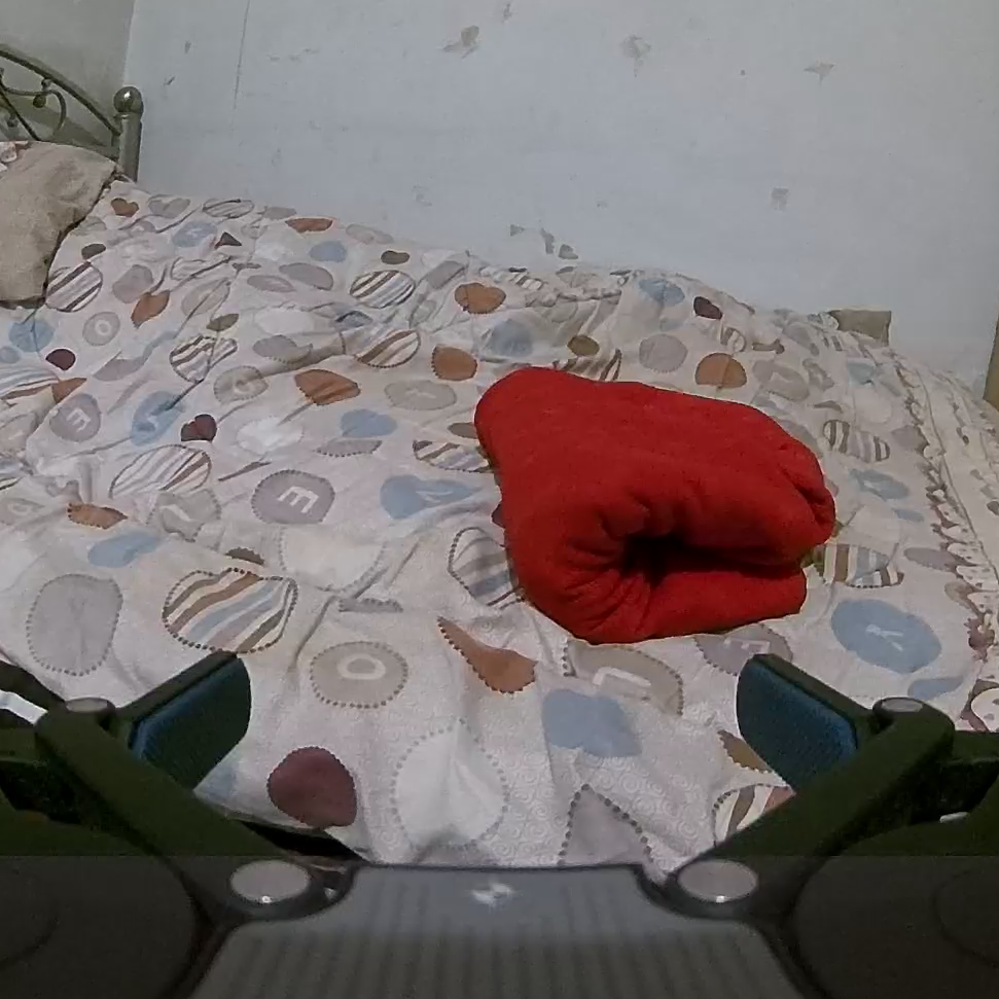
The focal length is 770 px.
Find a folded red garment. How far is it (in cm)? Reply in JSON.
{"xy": [651, 503], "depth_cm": 38.5}
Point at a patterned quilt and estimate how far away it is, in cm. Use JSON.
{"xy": [240, 483], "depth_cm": 53.1}
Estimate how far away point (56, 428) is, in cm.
65.6
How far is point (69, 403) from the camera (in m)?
0.687
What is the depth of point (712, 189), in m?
1.637
